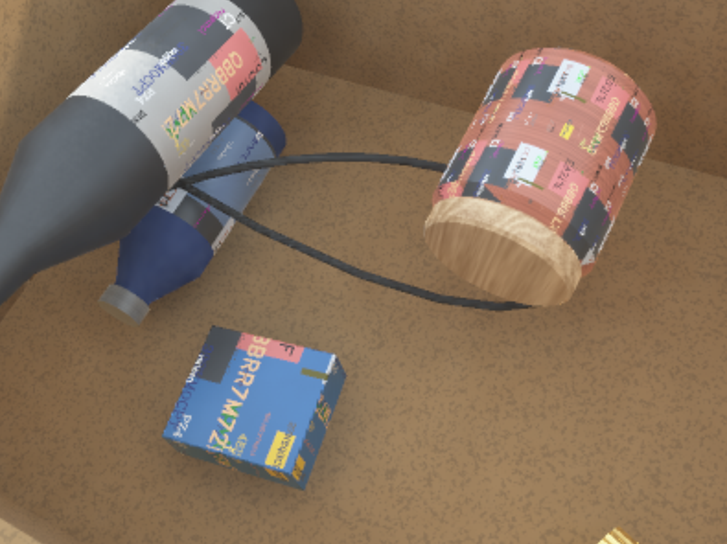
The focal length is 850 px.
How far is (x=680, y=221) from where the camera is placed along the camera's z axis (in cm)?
52.9

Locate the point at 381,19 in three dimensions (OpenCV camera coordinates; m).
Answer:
(0.012, -0.168, 0.566)

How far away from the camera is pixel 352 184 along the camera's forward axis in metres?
0.592

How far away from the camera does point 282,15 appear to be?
53.7 cm

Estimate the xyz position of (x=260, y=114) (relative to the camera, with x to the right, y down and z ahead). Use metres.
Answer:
(-0.069, -0.106, 0.571)

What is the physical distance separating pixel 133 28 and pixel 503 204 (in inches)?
13.83

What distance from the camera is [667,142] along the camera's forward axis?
0.536 metres

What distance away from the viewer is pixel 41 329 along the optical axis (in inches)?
22.75

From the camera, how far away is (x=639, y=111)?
418mm

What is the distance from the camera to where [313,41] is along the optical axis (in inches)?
24.47

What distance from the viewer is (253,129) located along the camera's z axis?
566mm

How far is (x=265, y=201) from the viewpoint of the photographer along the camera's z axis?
599 mm

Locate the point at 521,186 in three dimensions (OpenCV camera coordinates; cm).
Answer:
(7.3, -3.9, 39.2)
